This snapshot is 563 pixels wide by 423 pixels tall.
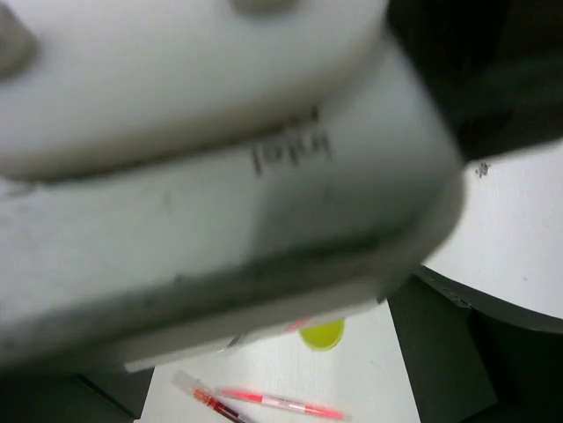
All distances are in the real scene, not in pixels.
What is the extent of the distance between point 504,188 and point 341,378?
0.997ft

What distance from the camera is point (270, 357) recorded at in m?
0.39

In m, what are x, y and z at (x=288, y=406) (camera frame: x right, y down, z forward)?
(0.011, 0.216, 0.379)

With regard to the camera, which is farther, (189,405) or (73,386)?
(189,405)

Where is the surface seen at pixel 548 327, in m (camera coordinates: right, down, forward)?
(0.052, 0.022, 0.065)

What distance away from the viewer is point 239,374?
0.39m

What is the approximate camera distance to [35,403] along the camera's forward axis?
6.8 centimetres

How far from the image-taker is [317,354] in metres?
0.39

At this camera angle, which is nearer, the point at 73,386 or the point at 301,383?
the point at 73,386

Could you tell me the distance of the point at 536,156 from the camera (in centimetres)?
43.5

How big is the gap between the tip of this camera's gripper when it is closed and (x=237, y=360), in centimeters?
28.4

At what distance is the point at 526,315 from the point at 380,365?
1.160 ft

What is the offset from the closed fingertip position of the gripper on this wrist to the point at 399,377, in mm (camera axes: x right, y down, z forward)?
(138, 170, 242)

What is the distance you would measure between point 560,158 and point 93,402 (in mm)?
547

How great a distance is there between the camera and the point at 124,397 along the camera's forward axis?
0.332 ft

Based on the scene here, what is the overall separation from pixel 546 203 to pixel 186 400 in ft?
1.60

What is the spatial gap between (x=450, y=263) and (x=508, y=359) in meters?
0.38

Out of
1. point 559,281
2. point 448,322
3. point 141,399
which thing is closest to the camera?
point 448,322

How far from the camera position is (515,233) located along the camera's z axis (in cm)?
41.9

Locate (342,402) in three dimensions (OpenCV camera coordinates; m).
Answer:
(0.072, 0.215, 0.385)

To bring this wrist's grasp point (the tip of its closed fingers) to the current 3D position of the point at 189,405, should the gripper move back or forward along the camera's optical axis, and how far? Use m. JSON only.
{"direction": "forward", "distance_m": 0.229}

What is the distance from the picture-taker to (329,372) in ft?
1.27

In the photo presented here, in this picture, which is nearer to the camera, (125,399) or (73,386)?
(73,386)

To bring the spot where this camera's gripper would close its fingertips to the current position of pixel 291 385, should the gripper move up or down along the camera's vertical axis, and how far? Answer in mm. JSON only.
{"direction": "down", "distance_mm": 175}

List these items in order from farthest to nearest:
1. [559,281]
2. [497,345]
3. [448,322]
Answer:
[559,281] > [448,322] > [497,345]

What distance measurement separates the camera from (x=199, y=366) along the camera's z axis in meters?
0.38

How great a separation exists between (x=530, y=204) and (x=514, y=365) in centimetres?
45.1
